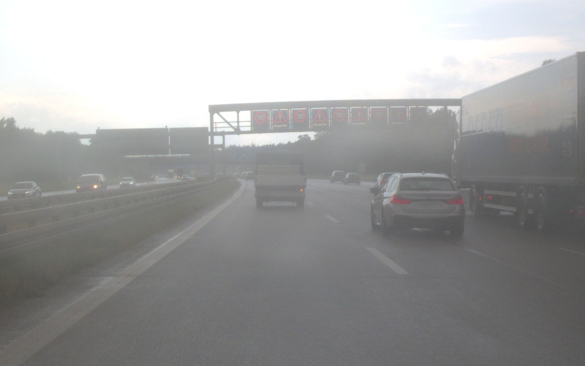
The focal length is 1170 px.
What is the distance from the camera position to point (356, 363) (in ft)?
31.0

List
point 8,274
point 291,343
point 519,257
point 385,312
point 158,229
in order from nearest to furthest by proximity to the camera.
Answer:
point 291,343 < point 385,312 < point 8,274 < point 519,257 < point 158,229

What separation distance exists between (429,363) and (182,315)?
149 inches

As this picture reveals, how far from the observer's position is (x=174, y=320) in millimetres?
12265

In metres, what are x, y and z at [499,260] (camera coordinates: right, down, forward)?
(4.35, 1.62, 24.48)

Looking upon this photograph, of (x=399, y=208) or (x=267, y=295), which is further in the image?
(x=399, y=208)

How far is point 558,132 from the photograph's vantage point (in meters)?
23.7

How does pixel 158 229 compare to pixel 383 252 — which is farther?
pixel 158 229

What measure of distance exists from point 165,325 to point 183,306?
4.18 ft

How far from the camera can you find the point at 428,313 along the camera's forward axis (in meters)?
12.6

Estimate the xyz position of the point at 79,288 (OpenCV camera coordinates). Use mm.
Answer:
(-2799, 1369, 15320)

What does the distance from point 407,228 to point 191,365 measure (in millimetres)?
15890

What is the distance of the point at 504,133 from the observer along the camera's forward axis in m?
24.0

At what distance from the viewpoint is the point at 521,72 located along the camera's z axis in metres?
23.8

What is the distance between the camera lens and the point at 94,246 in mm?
19330

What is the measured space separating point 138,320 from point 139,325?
10 cm

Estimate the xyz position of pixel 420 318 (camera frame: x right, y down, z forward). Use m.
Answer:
(1.37, 1.43, 12.48)

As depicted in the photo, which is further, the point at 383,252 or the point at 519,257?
the point at 519,257

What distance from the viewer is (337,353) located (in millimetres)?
9767

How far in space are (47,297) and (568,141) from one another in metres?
13.1

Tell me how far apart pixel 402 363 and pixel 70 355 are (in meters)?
2.81

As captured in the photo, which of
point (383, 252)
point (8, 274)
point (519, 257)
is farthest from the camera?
point (519, 257)

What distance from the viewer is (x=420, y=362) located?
9595mm
